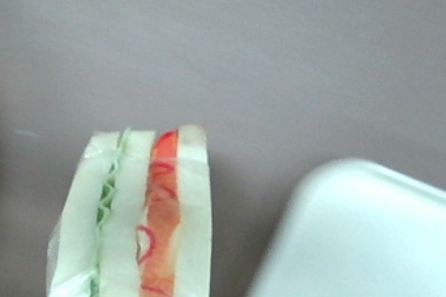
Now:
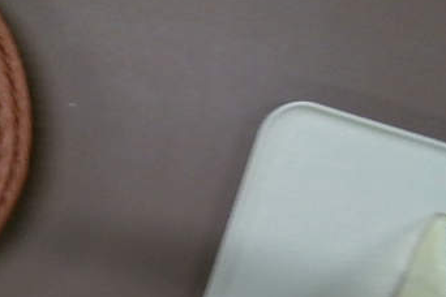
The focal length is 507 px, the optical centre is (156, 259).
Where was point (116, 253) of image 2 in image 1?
out of view
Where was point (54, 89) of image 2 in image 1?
out of view
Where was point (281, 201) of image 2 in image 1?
[311, 289]
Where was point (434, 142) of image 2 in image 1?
out of view
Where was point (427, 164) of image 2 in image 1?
out of view
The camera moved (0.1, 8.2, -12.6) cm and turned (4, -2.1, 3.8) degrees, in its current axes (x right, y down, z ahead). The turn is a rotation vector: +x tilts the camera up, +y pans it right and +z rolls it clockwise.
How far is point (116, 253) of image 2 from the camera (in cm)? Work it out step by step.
In image 1: out of view, so can't triangulate
Depth by eye ~ 44.8 cm
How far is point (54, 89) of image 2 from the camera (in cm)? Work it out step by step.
In image 1: out of view, so can't triangulate
Depth by eye ~ 42.2 cm
